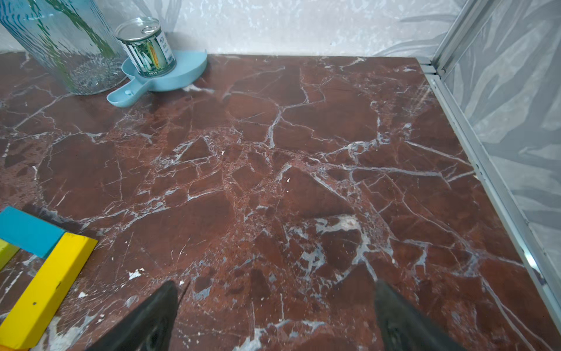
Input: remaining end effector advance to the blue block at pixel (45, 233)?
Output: 10.3 centimeters
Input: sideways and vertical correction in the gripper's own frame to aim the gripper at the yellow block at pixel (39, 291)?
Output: left by 22.4 centimeters; down by 8.7 centimeters
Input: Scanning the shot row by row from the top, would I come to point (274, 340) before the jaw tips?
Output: no
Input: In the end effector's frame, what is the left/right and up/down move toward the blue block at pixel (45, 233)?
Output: left by 25.2 centimeters; down by 6.0 centimeters
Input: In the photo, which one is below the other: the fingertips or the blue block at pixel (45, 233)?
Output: the fingertips
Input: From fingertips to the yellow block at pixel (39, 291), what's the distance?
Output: 24.7 centimeters
